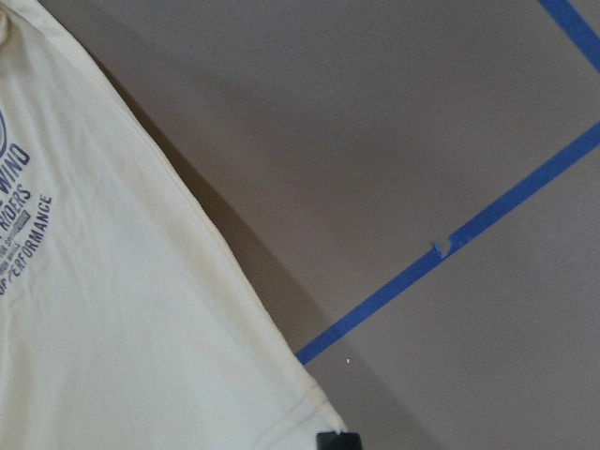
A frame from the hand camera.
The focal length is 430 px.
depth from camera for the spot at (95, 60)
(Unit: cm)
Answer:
29.1 cm
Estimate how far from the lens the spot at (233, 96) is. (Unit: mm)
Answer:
277 mm
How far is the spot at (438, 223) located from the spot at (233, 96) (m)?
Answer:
0.151 m
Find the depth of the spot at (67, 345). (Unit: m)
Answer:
0.330 m
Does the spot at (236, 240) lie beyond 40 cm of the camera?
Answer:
No
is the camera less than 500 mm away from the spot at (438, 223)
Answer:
Yes
